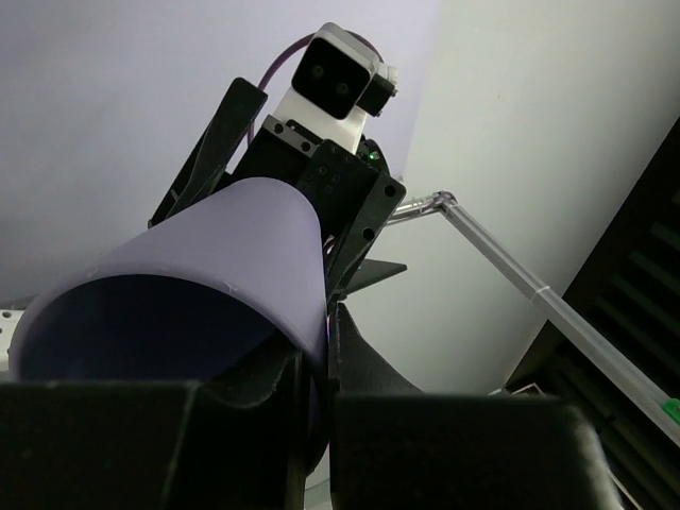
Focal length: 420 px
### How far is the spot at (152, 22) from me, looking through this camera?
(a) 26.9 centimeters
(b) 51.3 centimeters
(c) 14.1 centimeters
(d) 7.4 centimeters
(b) 51.3 centimeters

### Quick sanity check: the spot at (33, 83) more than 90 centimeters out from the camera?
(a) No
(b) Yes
(a) No

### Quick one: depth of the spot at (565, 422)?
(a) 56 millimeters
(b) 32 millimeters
(b) 32 millimeters

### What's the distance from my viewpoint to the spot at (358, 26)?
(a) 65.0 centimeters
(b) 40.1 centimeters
(a) 65.0 centimeters

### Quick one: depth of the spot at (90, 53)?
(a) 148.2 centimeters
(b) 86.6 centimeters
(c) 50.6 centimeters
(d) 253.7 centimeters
(c) 50.6 centimeters

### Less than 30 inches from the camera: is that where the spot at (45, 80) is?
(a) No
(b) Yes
(b) Yes

